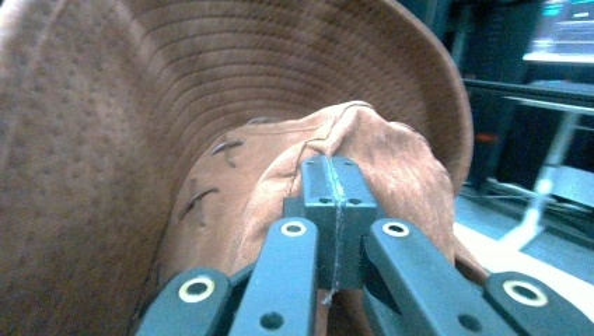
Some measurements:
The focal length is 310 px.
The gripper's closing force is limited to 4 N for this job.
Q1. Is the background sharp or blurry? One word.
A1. Blurry

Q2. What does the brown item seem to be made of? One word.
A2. Leather

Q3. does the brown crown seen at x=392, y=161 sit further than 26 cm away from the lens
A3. No

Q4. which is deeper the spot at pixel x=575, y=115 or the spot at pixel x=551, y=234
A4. The spot at pixel x=551, y=234 lies farther out.

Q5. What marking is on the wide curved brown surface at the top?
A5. Curved rows of stitching

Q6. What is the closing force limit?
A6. 4 N

